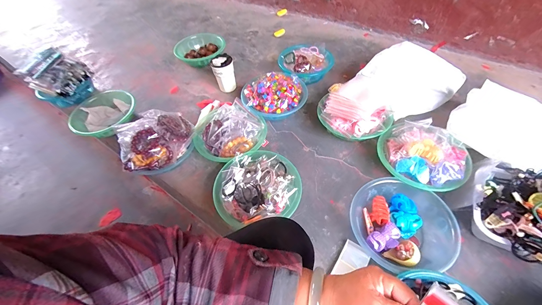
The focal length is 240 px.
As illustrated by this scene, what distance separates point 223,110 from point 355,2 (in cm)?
91.2

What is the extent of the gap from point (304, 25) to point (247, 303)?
1393mm

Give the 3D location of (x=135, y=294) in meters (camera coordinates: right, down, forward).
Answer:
(-0.124, 0.131, 0.225)

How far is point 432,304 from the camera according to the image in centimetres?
24.8

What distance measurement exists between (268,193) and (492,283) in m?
0.552

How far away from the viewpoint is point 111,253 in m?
0.239

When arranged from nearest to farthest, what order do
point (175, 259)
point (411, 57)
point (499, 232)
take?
1. point (175, 259)
2. point (499, 232)
3. point (411, 57)

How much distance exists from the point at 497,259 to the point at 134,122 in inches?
41.61

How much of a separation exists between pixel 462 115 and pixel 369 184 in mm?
432

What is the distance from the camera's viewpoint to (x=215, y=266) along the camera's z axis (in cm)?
30.8

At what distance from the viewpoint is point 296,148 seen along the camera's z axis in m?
0.831

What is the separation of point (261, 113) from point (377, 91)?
41.1 cm

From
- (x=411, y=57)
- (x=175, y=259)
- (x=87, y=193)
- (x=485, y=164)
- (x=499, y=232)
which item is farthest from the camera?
(x=87, y=193)

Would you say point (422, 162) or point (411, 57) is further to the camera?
point (411, 57)

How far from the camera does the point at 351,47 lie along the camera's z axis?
1.183 meters

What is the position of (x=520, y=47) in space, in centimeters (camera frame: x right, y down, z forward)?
(98.9, -41.6, 96.8)

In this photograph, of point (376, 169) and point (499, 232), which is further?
point (376, 169)

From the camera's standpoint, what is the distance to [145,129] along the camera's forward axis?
77.2 centimetres

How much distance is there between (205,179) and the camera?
0.773 metres

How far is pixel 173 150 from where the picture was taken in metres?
0.775

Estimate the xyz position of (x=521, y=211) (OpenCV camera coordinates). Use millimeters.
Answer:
(549, 129, 534)

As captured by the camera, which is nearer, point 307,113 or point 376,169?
point 376,169

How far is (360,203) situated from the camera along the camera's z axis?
649 millimetres
